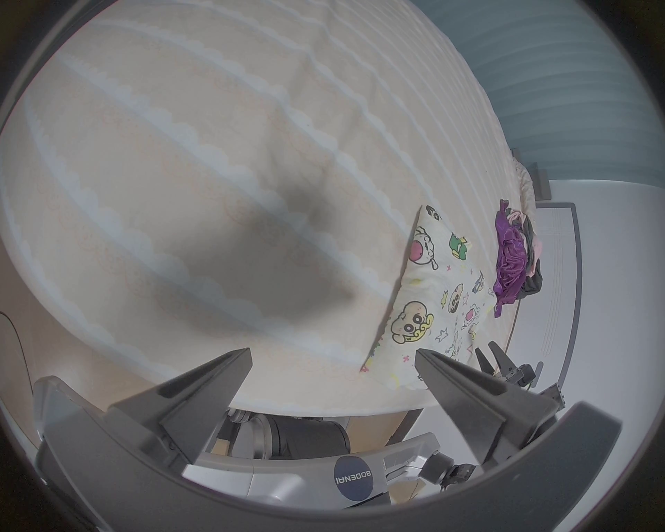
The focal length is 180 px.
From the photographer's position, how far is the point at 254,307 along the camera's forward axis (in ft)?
0.392

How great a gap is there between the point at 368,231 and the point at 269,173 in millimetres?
100

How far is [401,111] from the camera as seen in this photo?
183mm

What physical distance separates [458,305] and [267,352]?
0.850 ft

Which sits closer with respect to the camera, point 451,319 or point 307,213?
point 307,213

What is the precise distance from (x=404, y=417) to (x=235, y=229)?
1.597 metres

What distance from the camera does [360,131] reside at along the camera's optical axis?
0.154 meters

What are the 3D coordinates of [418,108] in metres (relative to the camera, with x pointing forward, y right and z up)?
(0.201, 0.131, 0.239)

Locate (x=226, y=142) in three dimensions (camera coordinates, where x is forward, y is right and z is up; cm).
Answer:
(9.9, -7.4, 8.7)

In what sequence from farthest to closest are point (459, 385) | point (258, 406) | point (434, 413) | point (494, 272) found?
point (434, 413) > point (494, 272) > point (258, 406) > point (459, 385)

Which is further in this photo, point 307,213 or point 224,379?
point 307,213

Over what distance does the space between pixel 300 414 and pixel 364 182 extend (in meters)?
0.242

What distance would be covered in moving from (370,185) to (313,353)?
16.6 centimetres

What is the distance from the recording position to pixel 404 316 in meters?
0.164

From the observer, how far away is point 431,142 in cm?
21.7

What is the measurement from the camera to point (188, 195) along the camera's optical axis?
0.092 meters

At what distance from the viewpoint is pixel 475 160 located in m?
0.318

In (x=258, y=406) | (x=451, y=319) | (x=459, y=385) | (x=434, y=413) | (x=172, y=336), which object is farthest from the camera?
(x=434, y=413)

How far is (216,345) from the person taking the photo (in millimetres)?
108

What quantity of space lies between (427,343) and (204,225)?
0.734ft

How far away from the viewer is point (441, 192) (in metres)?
0.233

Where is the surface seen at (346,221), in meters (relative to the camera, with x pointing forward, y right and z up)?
(0.154, 0.013, 0.040)

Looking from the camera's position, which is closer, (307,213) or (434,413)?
(307,213)
